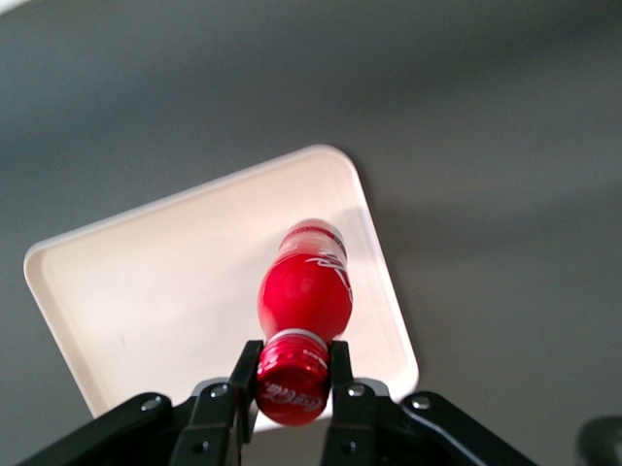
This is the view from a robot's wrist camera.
- how far is the spot at pixel column 215, row 425 from the coke bottle at column 303, row 295 in real life
(Unit: centimetres)
- Close to 8 cm.
- So how far away from us is the pale cream-pink tray at column 156, row 291 in this picture in centimetres?
- It's 40 cm away.
- I'm trying to tell which is farther from the camera, the spot at pixel column 212, row 27 or the spot at pixel column 25, row 312.
- The spot at pixel column 25, row 312, it's more distant.
- At what distance from the camera does the spot at pixel column 265, row 151 appear in centimetres?
- 36 cm, roughly.
- Where along the depth axis is the coke bottle at column 303, row 295, counting from the camera in centimetres?
- I'd say 17 cm.
- which one closer to camera, the spot at pixel column 214, row 342 or the spot at pixel column 215, row 425?
- The nearer one is the spot at pixel column 215, row 425.
- Give me the range from the camera to the spot at pixel column 3, row 272. (Unit: centimetres)
- The camera is 42 cm from the spot at pixel column 3, row 272.
- Taking 10 cm as the threshold, is the spot at pixel column 334, row 263 beyond it from the camera?
- yes
